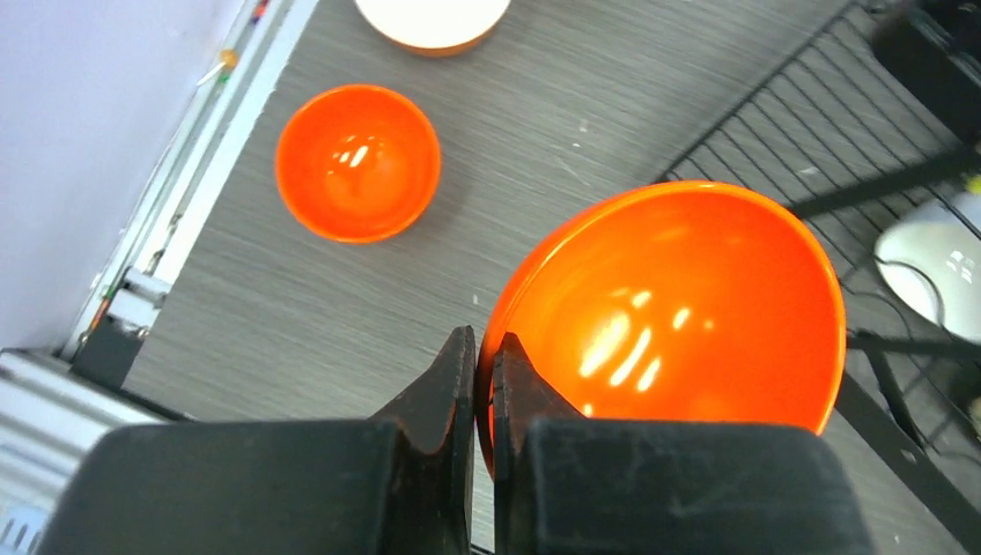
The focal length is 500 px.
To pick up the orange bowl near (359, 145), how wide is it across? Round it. I'd say 11 centimetres.
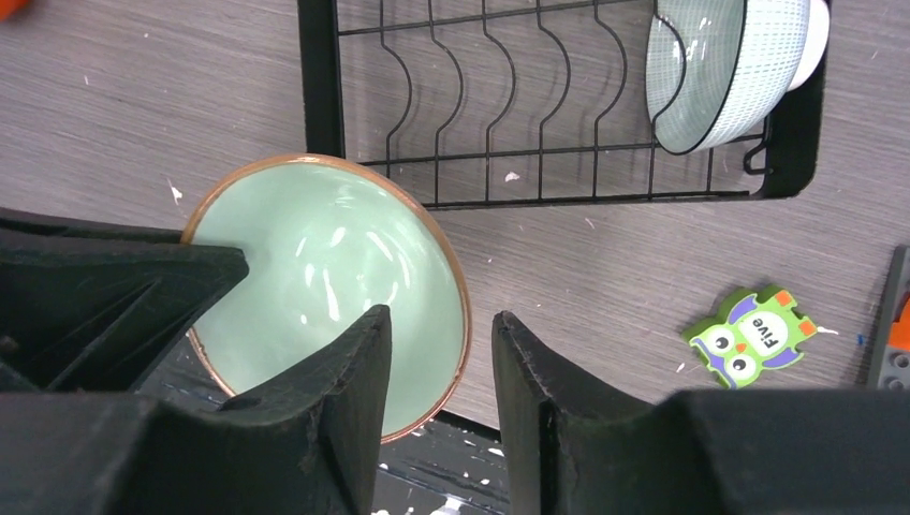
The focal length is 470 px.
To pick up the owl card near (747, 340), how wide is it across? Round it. I'd say 7 centimetres.
